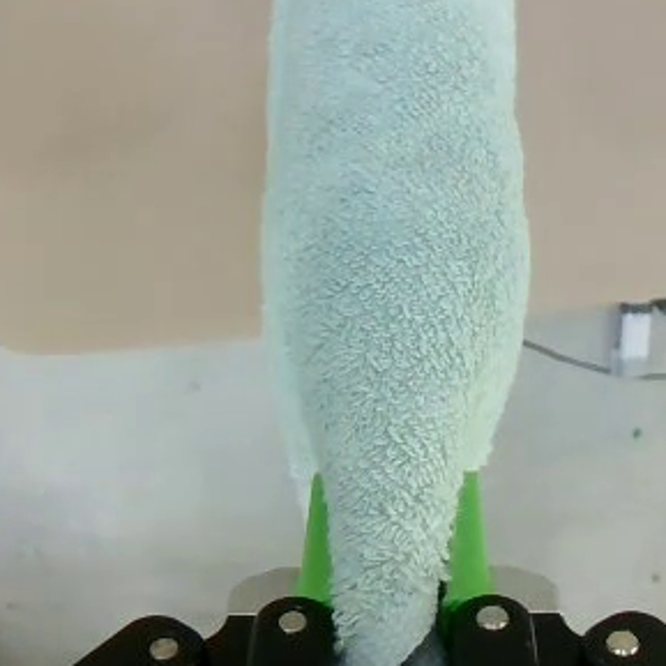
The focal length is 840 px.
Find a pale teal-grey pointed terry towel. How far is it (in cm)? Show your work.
Pixel: (392, 206)
Endpoints: (266, 309), (524, 309)
Size in pixels = 524 - 266 = 258 px
True size: about 4.7 cm
Distance from the camera = focal length * true size / size in pixels = 840 * 4.7 / 258 = 15.3 cm
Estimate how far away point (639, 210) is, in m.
0.52
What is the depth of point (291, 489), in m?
1.62
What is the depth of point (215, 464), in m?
1.58
